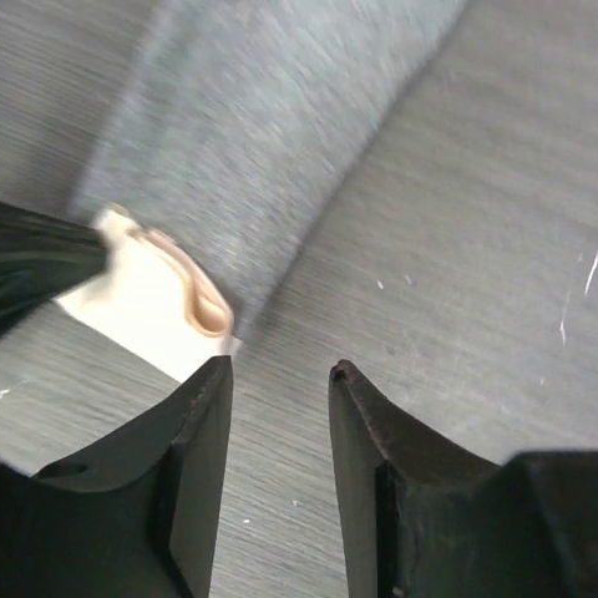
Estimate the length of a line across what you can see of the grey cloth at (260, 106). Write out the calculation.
True span ≈ 9.9 cm
Edges: (150, 33), (351, 167)
Span in the image = sqrt((351 - 150)^2 + (167 - 33)^2) = 242 px
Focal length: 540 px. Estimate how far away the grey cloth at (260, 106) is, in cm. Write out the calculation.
Depth = focal length * true span / span in the image = 540 * 9.9 / 242 = 22.1 cm
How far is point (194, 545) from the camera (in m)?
0.099
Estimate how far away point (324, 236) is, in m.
0.224
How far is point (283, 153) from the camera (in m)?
0.216
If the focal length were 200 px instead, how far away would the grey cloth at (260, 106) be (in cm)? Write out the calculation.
Depth = focal length * true span / span in the image = 200 * 9.9 / 242 = 8.2 cm
